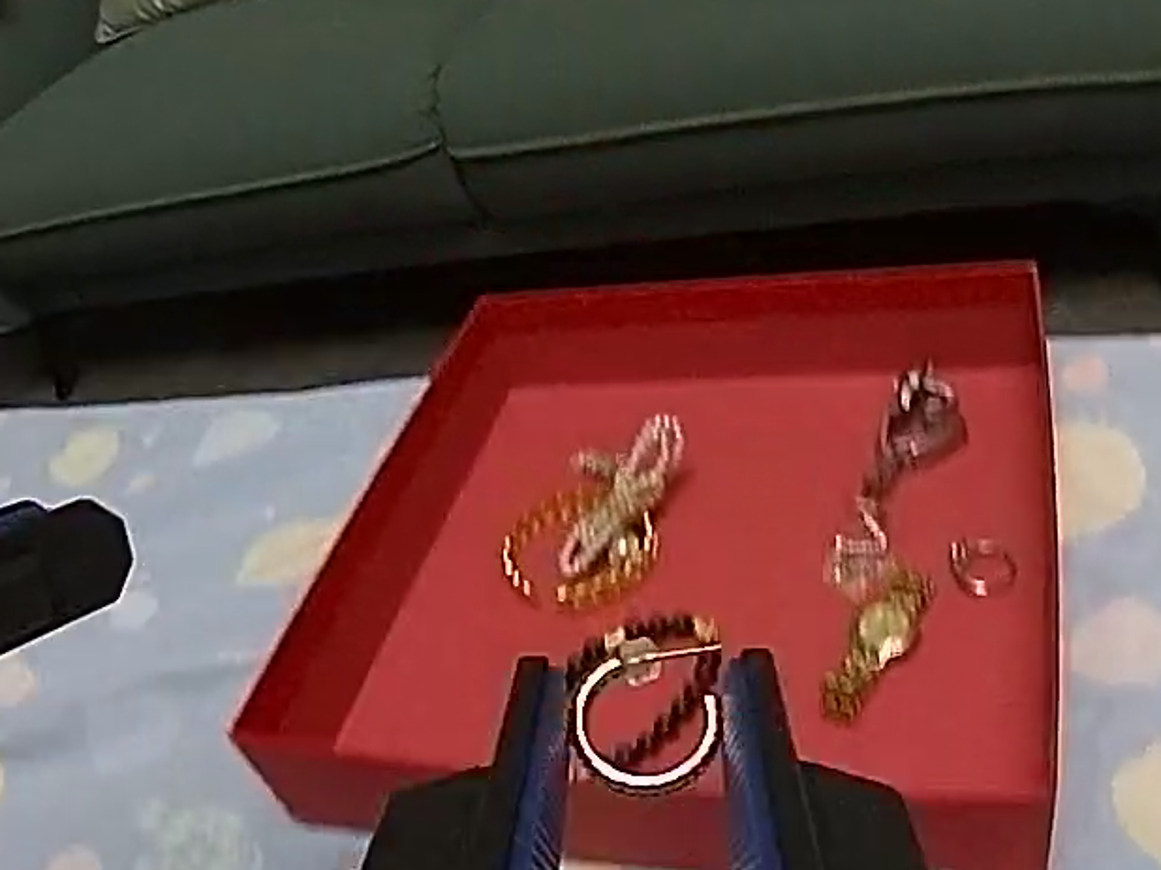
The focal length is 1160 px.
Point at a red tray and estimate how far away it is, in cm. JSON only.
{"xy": [404, 639], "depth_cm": 41.6}
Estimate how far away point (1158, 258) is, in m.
1.145
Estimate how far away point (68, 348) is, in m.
1.587
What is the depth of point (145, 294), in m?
1.282
